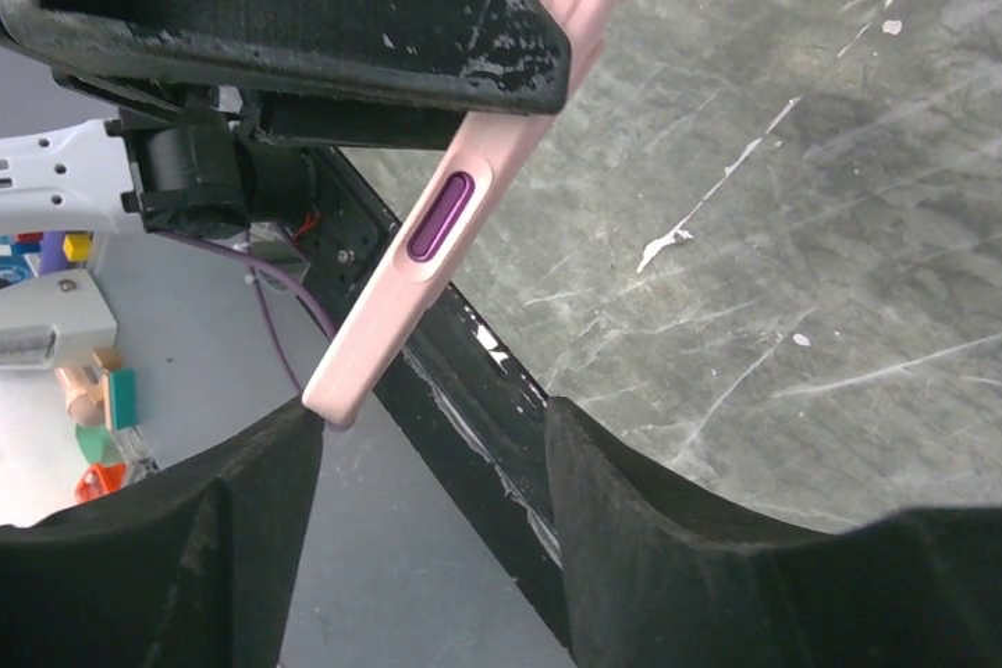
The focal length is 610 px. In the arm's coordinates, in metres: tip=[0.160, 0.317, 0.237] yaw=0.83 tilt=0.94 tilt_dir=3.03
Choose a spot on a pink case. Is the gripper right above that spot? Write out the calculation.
Pink case: at (494, 139)
Going straight down, the gripper lands at: (711, 314)
Error right in the image ≈ 0.030 m, ignoring height (the point only appears left of the landing spot because of the viewpoint)
Error up in the image ≈ 0.060 m
Image right, in the arm's axes = (cos(yaw), sin(yaw)) = (cos(0.83), sin(0.83)) = (0.675, 0.738)
Image up, in the arm's axes = (-sin(yaw), cos(yaw)) = (-0.738, 0.675)
Move = error right · image right + error up · image up = 0.030 · (0.675, 0.738) + 0.060 · (-0.738, 0.675) = (-0.024, 0.063) m
Target = tip + move = (0.160, 0.317) + (-0.024, 0.063) = (0.136, 0.380) m
Length of the move = √((-0.024)² + 0.063²) = 0.067 m
Lined up (within 0.02 m)? 0.067 ≥ 0.02, so no
